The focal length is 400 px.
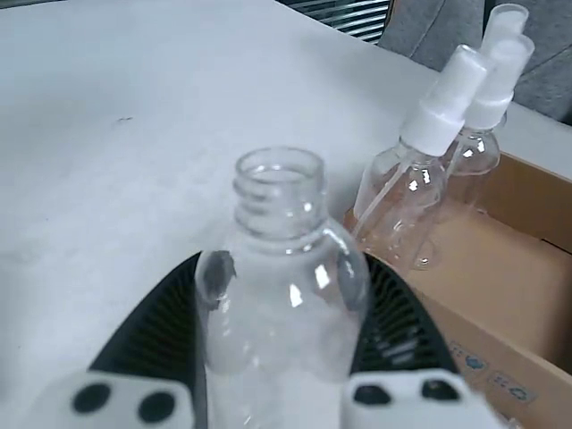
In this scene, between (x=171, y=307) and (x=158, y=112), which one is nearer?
(x=171, y=307)

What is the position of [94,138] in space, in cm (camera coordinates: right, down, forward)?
(-18.1, -7.0, 36.8)

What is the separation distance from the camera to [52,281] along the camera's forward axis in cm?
24.9

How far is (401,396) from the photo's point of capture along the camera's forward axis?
76mm

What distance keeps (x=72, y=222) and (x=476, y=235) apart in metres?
0.307

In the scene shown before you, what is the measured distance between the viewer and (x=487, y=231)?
32.9cm

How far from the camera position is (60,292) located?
24.5 cm

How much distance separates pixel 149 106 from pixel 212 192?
15.2cm

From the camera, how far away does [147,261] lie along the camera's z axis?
0.893 ft

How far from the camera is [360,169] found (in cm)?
39.6

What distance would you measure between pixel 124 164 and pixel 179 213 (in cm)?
7.9

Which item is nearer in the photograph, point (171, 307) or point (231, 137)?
point (171, 307)

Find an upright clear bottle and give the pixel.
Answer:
[281, 267]

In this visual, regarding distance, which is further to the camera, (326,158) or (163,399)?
(326,158)

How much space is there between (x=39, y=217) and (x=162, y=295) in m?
0.233

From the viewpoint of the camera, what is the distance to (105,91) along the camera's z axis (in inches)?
17.12

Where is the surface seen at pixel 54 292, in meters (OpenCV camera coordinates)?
(-0.144, 0.047, 0.244)

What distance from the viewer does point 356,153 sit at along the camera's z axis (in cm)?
41.5
